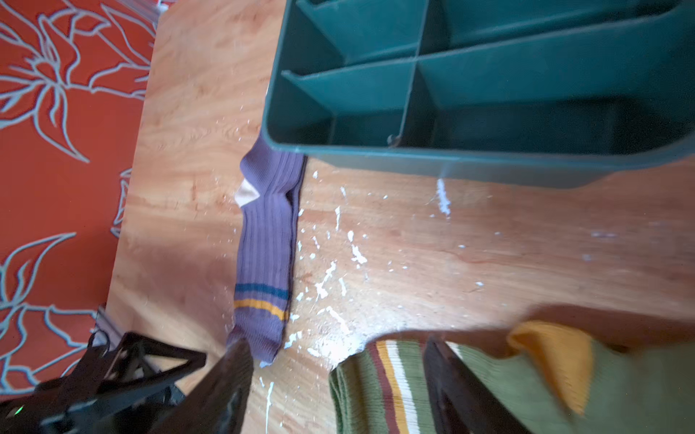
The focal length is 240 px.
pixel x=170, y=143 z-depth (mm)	502
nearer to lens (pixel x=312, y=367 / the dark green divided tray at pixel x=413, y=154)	dark green divided tray at pixel x=413, y=154
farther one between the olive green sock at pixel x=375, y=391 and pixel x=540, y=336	olive green sock at pixel x=375, y=391
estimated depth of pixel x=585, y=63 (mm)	127
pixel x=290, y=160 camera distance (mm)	292
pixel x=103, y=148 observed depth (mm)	599
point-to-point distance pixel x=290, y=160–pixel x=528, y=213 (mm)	233
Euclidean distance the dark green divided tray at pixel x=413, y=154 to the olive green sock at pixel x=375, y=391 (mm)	178
